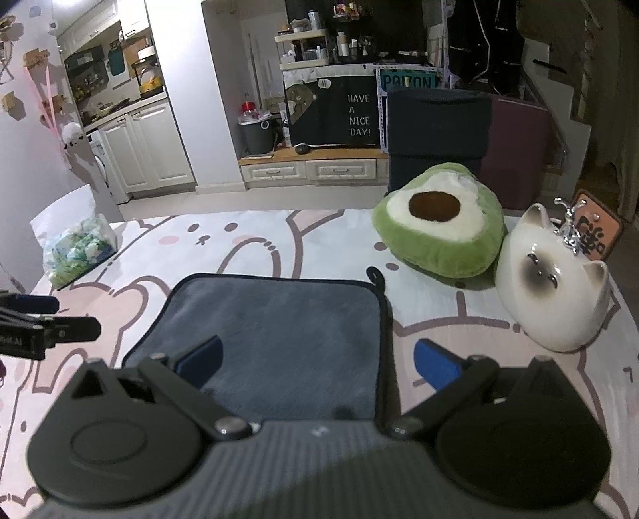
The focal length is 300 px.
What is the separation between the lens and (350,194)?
197.0 centimetres

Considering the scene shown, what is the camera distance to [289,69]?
1608 mm

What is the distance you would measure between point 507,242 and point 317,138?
1874 mm

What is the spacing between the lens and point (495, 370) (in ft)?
0.249

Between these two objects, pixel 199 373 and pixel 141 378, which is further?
pixel 199 373

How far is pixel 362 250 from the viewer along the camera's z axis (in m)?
0.427

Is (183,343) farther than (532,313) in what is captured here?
Yes

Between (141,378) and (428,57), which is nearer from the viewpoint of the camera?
(141,378)

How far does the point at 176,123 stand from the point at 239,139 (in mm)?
524

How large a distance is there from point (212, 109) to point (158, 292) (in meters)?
1.840

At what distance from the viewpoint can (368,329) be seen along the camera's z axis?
31.9 centimetres

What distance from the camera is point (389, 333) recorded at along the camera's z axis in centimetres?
32.5

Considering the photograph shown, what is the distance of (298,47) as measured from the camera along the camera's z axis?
1.520 metres

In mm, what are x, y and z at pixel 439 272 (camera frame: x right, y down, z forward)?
(147, 1, 345)

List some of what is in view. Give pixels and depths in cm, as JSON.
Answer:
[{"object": "white ceramic cat", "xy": [556, 287], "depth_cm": 23.6}, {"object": "green avocado plush", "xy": [439, 228], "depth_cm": 32.2}]

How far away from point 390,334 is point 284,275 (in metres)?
0.167

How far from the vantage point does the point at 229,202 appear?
211.3cm

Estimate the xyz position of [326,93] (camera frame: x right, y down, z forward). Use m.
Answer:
(0.045, -1.164, 1.688)
